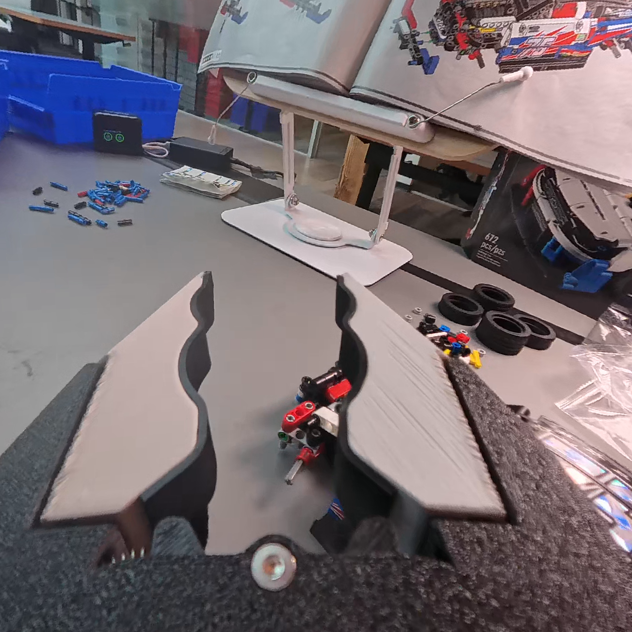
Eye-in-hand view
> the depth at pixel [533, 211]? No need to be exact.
51cm
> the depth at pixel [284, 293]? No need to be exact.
38cm
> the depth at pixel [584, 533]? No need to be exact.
6cm
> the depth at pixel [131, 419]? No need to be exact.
7cm
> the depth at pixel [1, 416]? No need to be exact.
20cm
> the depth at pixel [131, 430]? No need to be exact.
7cm
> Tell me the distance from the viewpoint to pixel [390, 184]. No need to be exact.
44cm
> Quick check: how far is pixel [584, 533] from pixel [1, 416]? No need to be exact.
25cm
